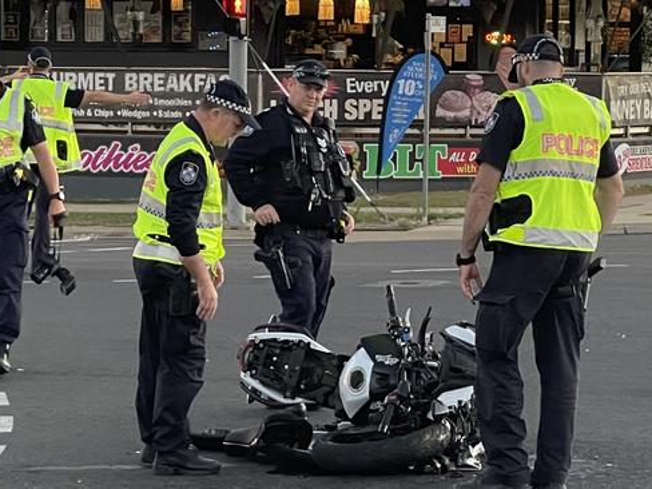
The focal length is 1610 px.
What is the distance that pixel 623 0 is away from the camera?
3165 centimetres

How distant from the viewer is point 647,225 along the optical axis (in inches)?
875

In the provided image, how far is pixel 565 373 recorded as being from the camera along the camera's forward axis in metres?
7.16

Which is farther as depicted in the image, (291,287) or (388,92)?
(388,92)

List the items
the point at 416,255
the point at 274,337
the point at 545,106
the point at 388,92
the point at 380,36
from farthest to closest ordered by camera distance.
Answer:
1. the point at 380,36
2. the point at 388,92
3. the point at 416,255
4. the point at 274,337
5. the point at 545,106

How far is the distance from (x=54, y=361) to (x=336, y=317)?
282cm

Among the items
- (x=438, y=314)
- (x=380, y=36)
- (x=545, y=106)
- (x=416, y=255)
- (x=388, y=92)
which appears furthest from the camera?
(x=380, y=36)

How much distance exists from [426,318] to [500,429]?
1.07 meters

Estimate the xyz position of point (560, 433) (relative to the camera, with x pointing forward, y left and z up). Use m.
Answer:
(7.13, -1.04, -0.84)

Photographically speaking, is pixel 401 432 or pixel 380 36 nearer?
pixel 401 432

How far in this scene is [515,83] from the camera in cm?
764

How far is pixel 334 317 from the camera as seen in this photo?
12.9m

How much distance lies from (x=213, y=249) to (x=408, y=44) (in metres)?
23.9

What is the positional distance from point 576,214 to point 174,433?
218 cm

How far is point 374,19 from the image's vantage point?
3025 cm

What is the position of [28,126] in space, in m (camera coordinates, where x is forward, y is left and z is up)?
(10.48, 1.95, 0.77)

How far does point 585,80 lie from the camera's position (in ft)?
88.3

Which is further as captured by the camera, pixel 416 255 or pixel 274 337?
pixel 416 255

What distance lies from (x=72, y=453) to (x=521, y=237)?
8.68 ft

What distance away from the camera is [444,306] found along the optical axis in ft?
44.5

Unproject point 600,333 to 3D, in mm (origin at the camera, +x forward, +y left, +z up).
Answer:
(12123, -2061, -667)

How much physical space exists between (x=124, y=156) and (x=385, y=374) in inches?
731

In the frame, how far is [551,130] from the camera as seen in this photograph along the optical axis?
698 cm
